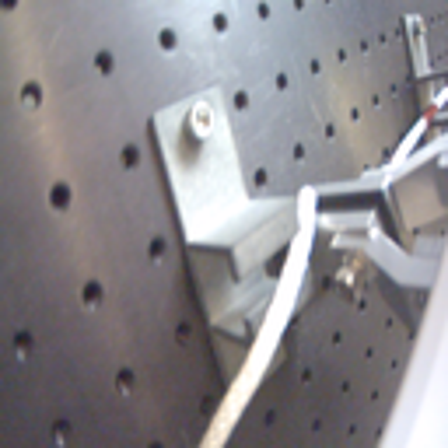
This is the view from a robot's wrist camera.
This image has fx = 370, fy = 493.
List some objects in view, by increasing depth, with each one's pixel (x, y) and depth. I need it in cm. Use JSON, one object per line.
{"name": "silver metal bracket", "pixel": [232, 236], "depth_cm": 10.8}
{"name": "silver metal screw", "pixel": [197, 120], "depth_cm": 12.1}
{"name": "white cable", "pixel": [407, 145], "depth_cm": 19.9}
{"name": "silver metal bracket", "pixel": [418, 54], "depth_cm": 22.6}

